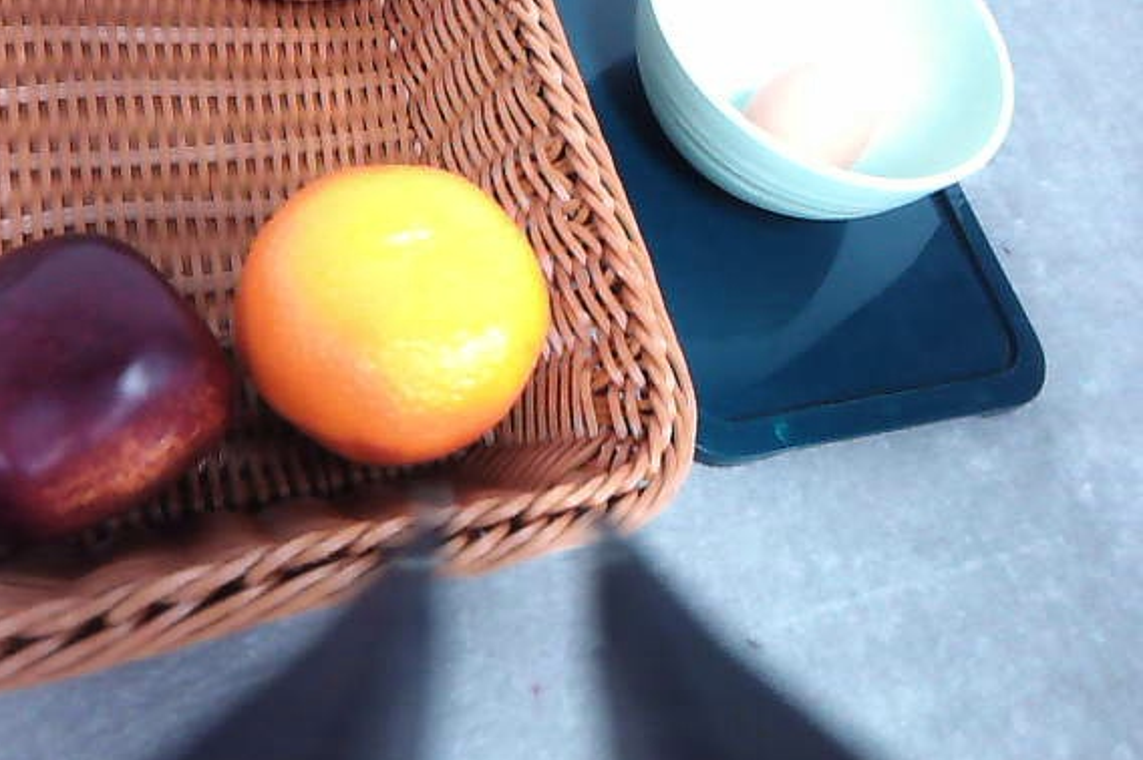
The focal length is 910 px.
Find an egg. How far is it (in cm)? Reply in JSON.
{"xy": [824, 109], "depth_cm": 34.5}
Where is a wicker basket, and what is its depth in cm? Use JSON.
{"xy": [147, 103], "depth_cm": 27.7}
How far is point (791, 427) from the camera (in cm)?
30.1
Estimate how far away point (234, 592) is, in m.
0.176
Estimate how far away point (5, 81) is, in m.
0.269
